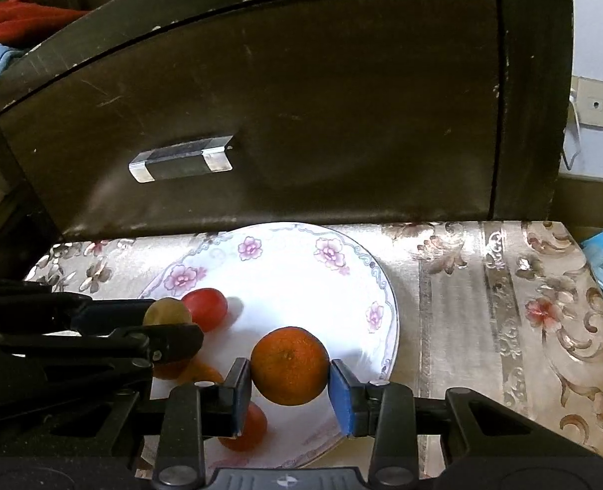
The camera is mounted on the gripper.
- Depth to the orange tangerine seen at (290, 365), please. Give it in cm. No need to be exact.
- Depth: 13 centimetres.
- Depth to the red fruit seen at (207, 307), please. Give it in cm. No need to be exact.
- Depth: 23 centimetres.
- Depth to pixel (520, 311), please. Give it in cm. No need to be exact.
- Depth: 20 centimetres.
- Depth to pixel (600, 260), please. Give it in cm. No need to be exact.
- Depth: 51 centimetres.
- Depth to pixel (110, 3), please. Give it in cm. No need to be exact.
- Depth: 19 centimetres.
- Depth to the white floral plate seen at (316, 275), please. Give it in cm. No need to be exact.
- Depth: 24 centimetres.
